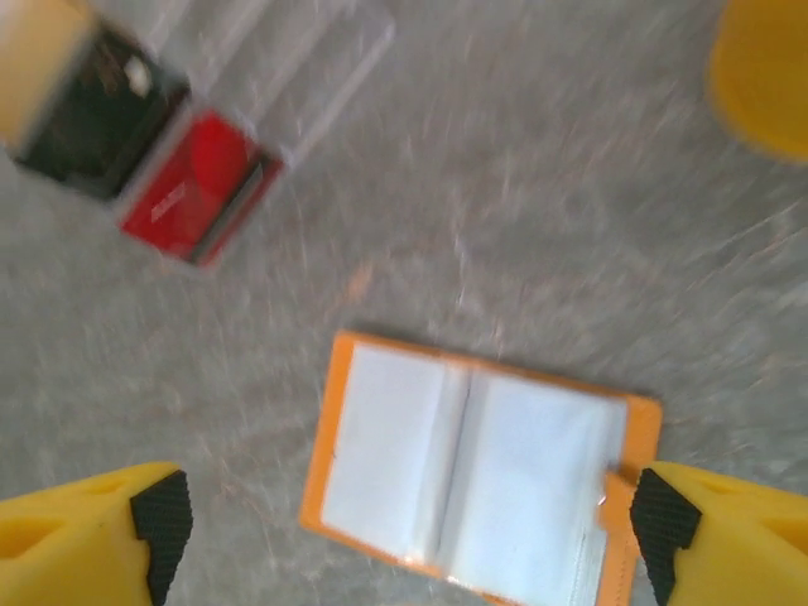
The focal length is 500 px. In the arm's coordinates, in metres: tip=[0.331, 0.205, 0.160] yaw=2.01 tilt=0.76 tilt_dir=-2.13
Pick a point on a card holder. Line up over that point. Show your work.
Card holder: at (474, 474)
Spot straight below the gripper: (554, 427)
Gap right in the image ≈ -0.038 m
Gap up in the image ≈ -0.022 m
Image right, in the arm's axes = (cos(yaw), sin(yaw)) = (cos(2.01), sin(2.01)) = (-0.425, 0.905)
Image up, in the arm's axes = (-sin(yaw), cos(yaw)) = (-0.905, -0.425)
Move = gap right × image right + gap up × image up = -0.038 × (-0.425, 0.905) + (-0.022) × (-0.905, -0.425) = (0.036, -0.025) m
Goal = tip + move = (0.331, 0.205) + (0.036, -0.025) = (0.367, 0.180) m
Distance to move = √(0.036² + (-0.025)²) = 0.044 m
Lined up before the move (within 0.02 m)? 0.044 ≥ 0.02, so no
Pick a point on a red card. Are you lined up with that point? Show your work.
Red card: at (196, 191)
Spot straight below the gripper: (554, 427)
Gap right in the image ≈ -0.194 m
Gap up in the image ≈ 0.131 m
Image right, in the arm's axes = (cos(yaw), sin(yaw)) = (cos(2.01), sin(2.01)) = (-0.425, 0.905)
Image up, in the arm's axes = (-sin(yaw), cos(yaw)) = (-0.905, -0.425)
Move = gap right × image right + gap up × image up = -0.194 × (-0.425, 0.905) + 0.131 × (-0.905, -0.425) = (-0.036, -0.231) m
Goal = tip + move = (0.331, 0.205) + (-0.036, -0.231) = (0.295, -0.026) m
Distance to move = √((-0.036)² + (-0.231)²) = 0.234 m
Lined up (within 0.02 m)? 0.234 ≥ 0.02, so no
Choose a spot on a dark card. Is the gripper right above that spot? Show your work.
Dark card: at (94, 107)
Spot straight below the gripper: (554, 427)
Gap right in the image ≈ -0.221 m
Gap up in the image ≈ 0.167 m
Image right, in the arm's axes = (cos(yaw), sin(yaw)) = (cos(2.01), sin(2.01)) = (-0.425, 0.905)
Image up, in the arm's axes = (-sin(yaw), cos(yaw)) = (-0.905, -0.425)
Move = gap right × image right + gap up × image up = -0.221 × (-0.425, 0.905) + 0.167 × (-0.905, -0.425) = (-0.057, -0.271) m
Goal = tip + move = (0.331, 0.205) + (-0.057, -0.271) = (0.274, -0.066) m
Distance to move = √((-0.057)² + (-0.271)²) = 0.277 m
Lined up (within 0.02 m)? 0.277 ≥ 0.02, so no
